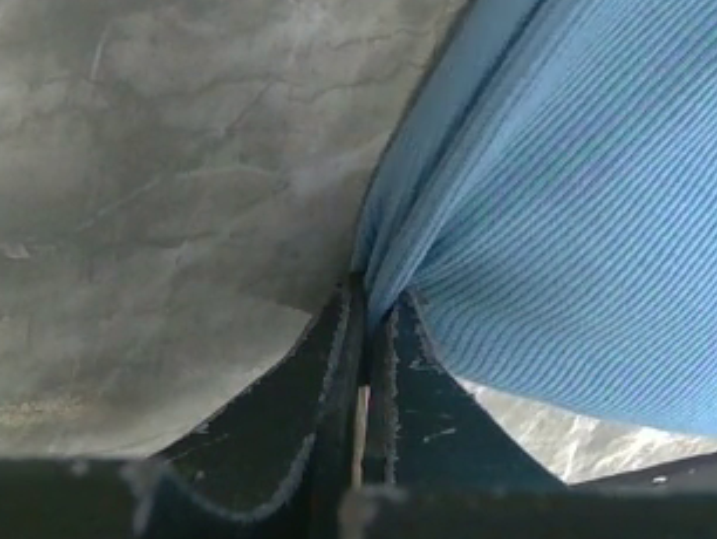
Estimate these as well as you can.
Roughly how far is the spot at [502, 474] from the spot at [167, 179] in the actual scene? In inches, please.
2.6 in
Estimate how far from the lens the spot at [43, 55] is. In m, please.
0.105 m
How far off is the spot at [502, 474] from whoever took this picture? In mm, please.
79 mm
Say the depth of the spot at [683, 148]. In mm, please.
148 mm
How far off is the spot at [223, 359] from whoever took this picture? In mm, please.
150 mm
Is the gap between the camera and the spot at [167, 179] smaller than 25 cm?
yes
